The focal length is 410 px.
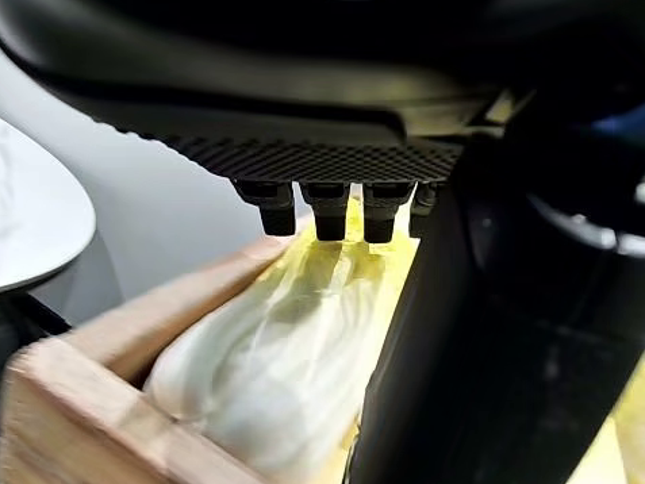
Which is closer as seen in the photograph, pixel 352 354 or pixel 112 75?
pixel 112 75

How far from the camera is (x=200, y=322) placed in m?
0.144

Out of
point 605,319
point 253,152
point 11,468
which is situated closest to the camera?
point 605,319

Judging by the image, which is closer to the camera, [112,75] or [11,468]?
[112,75]

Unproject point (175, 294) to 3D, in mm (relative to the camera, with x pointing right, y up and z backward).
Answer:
(-55, -20, -159)

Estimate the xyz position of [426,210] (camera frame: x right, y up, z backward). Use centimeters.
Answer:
(3.3, 1.0, -12.6)

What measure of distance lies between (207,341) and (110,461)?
42 mm

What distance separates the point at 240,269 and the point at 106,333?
2.77 inches

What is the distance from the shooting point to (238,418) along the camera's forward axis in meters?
0.121

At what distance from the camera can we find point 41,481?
0.123 m

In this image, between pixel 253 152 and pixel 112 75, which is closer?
pixel 112 75

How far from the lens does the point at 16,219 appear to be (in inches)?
25.37

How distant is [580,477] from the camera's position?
146 millimetres

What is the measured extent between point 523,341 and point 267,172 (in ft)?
0.210

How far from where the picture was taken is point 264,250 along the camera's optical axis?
21.5 cm

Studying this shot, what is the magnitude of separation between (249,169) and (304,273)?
0.322 feet

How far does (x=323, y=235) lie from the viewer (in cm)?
17.6

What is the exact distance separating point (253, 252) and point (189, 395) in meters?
0.100

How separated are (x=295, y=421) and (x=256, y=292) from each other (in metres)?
0.059

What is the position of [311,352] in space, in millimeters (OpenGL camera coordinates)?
(-4, -40, -146)

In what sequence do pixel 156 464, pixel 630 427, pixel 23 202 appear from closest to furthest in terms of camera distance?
pixel 156 464 < pixel 630 427 < pixel 23 202

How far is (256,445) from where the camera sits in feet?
0.385

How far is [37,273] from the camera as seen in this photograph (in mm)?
558
